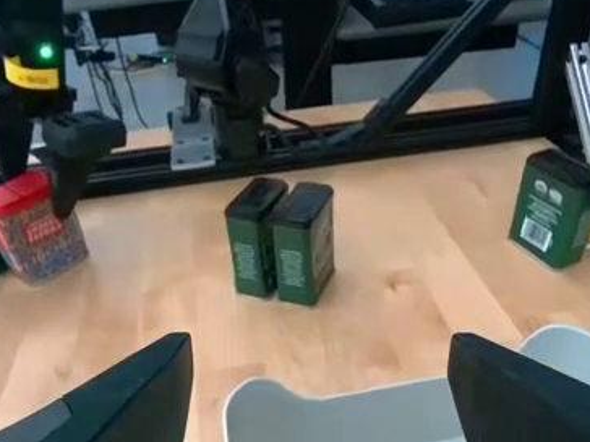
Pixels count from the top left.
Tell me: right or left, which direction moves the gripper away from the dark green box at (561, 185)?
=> Left
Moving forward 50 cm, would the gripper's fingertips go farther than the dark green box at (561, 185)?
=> Yep
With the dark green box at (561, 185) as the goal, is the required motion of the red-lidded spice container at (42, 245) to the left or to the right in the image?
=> Right
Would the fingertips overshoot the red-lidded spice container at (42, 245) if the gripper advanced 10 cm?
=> Nope
